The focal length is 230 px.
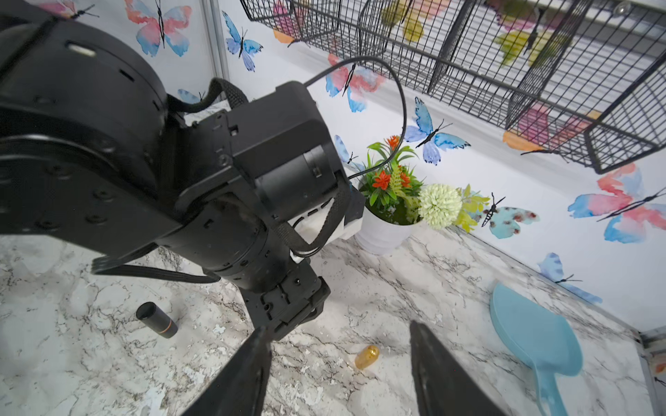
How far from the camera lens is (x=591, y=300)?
49.4 centimetres

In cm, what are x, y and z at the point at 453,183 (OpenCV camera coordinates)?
(26.9, -4.9, 52.9)

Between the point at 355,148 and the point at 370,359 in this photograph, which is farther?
the point at 355,148

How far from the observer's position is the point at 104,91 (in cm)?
8.1

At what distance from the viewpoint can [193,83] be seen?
26.54 inches

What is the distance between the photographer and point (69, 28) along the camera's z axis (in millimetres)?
88

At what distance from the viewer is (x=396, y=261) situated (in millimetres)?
461

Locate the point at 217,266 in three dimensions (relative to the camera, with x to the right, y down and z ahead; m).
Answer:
(-0.077, 0.037, 0.153)

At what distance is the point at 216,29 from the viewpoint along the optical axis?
0.634m

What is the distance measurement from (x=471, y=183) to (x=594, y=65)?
24.0cm

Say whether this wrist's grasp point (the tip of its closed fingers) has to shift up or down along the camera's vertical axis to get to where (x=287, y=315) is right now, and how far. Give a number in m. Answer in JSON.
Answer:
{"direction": "down", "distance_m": 0.035}

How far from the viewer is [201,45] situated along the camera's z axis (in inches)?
25.25

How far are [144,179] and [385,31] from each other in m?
0.481

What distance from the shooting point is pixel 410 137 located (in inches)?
20.69

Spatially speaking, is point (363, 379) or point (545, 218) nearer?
point (363, 379)

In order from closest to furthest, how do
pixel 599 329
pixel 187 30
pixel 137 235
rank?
pixel 137 235, pixel 599 329, pixel 187 30

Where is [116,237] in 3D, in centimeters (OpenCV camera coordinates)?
(-9.3, 1.3, 9.9)

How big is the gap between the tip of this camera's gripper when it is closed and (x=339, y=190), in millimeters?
78

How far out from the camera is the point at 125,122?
0.083 meters

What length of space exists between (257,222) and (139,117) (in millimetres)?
79

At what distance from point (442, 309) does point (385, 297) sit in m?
0.103

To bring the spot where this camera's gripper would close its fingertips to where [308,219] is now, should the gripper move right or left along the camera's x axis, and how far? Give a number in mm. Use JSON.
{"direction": "left", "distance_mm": 20}

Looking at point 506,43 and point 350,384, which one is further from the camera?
point 506,43

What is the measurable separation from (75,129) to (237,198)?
0.067 m

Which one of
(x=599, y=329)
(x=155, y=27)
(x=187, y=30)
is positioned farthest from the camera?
(x=187, y=30)

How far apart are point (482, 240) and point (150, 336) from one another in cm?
66.0

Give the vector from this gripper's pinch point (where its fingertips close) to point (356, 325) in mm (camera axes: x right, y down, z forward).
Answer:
(34, 127, 276)
